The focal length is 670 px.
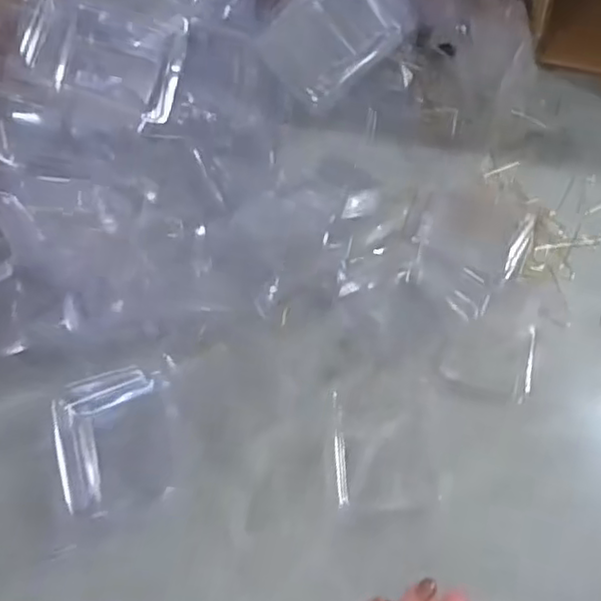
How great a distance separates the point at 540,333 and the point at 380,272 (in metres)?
0.120

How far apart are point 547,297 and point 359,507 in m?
0.201

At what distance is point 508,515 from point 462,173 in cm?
26.0

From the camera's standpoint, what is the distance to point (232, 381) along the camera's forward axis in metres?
0.455

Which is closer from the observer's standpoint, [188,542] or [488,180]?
[188,542]

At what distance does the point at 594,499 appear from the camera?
1.350 ft

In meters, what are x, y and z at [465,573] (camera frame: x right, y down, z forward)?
(0.097, 0.157, 0.393)

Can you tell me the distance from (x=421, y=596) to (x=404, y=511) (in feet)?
0.180

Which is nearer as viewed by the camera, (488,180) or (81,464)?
(81,464)

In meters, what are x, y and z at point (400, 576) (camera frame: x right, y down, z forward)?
(0.058, 0.156, 0.390)

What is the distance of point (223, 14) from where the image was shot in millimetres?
519

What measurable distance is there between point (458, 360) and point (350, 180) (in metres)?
0.154

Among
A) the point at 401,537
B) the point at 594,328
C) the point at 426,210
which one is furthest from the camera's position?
the point at 426,210

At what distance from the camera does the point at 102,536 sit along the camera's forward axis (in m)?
0.421

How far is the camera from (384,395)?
0.444 meters

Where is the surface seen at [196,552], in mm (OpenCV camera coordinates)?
(-59, 145, 409)

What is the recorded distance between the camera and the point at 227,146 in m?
0.496

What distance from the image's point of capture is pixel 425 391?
17.49 inches

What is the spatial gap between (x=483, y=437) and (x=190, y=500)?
18.7 cm

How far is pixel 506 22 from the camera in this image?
0.551 m

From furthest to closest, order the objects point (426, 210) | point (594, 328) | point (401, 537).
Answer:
point (426, 210)
point (594, 328)
point (401, 537)

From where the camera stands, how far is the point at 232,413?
0.444 m
